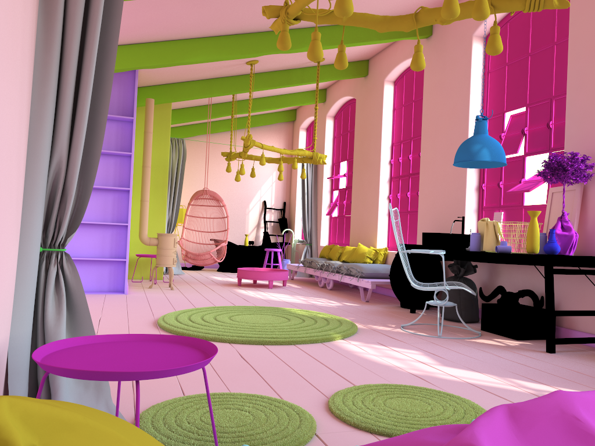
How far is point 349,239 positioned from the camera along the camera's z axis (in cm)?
1023

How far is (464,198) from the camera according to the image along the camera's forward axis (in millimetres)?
6508

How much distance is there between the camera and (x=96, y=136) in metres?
2.47

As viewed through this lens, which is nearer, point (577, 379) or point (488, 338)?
point (577, 379)

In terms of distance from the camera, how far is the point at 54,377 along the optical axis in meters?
2.19

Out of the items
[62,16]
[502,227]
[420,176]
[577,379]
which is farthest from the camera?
[420,176]

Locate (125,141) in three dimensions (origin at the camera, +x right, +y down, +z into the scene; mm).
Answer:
(-2344, -1192, 7011)

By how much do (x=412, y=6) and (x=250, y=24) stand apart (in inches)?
86.5

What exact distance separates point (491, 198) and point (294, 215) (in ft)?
22.7

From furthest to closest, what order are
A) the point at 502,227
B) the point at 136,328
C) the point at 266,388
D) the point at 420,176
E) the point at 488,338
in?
the point at 420,176
the point at 502,227
the point at 488,338
the point at 136,328
the point at 266,388

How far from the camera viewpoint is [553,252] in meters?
4.41

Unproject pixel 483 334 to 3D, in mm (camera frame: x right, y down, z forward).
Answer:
(1804, 1029, 5008)

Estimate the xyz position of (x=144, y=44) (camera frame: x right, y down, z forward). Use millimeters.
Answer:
(-1813, -2186, 6101)

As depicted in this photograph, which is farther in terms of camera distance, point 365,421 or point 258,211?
point 258,211

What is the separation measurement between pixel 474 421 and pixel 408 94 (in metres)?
7.80

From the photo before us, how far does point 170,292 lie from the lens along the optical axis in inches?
287

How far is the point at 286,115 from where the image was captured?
13045mm

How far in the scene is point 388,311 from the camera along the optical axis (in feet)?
20.8

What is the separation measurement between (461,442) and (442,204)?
614 cm

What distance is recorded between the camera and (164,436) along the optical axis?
6.89ft

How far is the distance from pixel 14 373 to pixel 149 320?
292 centimetres

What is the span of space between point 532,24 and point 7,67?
5.75 m

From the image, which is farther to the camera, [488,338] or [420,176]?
[420,176]
